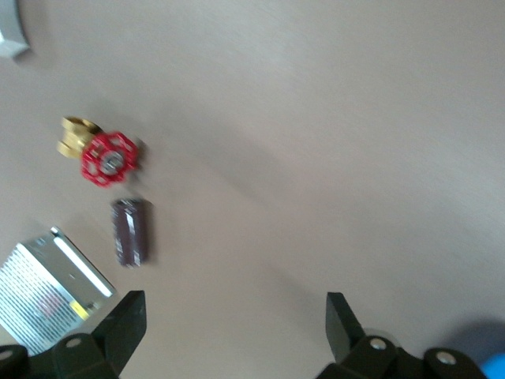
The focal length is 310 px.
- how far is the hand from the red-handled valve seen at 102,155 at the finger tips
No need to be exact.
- 17 centimeters
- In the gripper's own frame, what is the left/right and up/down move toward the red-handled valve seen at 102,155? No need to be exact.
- Left: 12 centimeters, up: 8 centimeters
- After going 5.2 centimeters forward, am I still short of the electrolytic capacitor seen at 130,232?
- Yes
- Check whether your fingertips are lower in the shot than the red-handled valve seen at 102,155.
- Yes
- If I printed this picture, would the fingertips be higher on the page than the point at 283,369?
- Yes
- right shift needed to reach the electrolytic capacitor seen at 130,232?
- No
